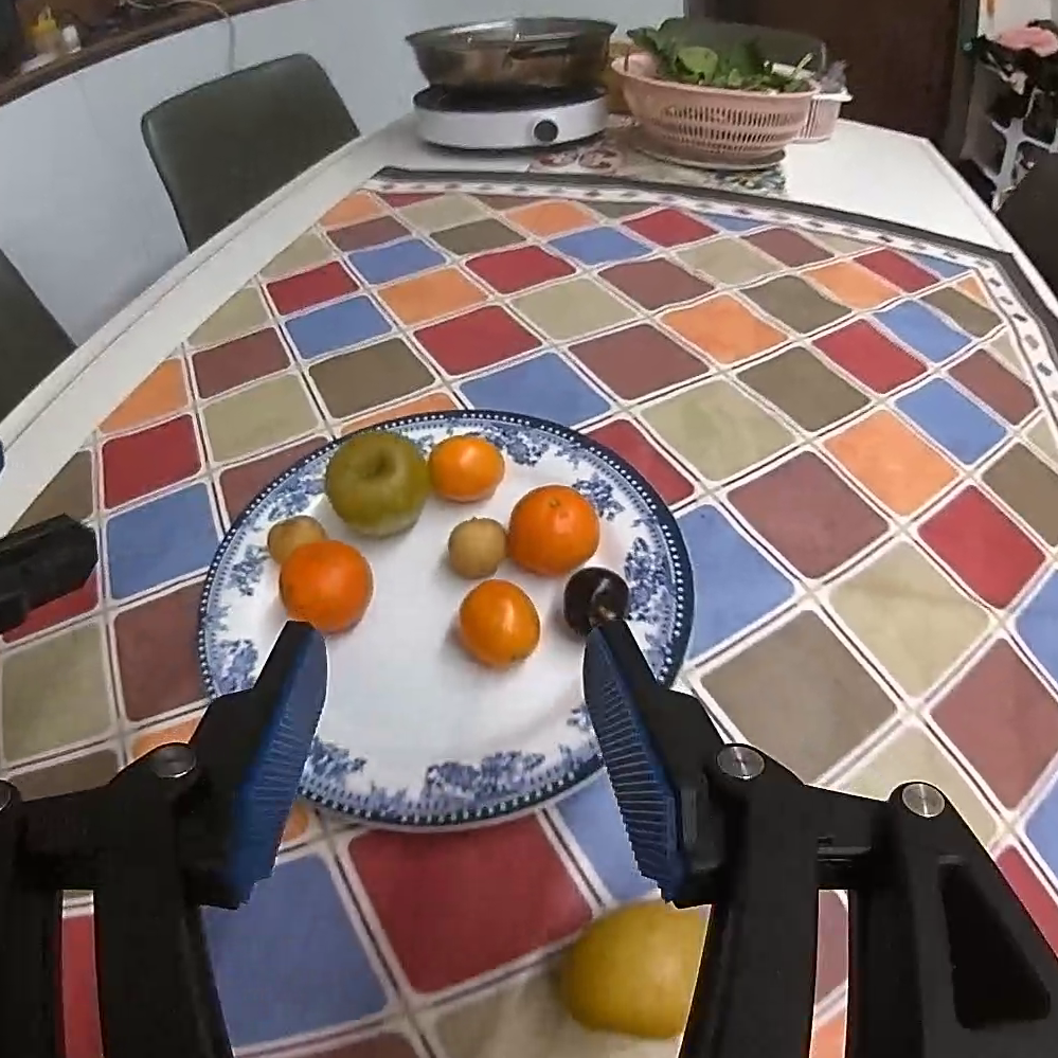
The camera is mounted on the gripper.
Q: Does moving the steel pot @ column 509, row 73 to where the green apple is mean moving it farther from the camera or closer to the camera?
A: closer
Q: With the dark plum as the destination, does the yellow fruit @ column 631, row 983 travel closer to the camera or farther from the camera?
A: farther
Q: Relative to the yellow fruit @ column 631, row 983, is the blue-and-white plate @ column 446, row 760 closer to or farther from the camera?
A: farther
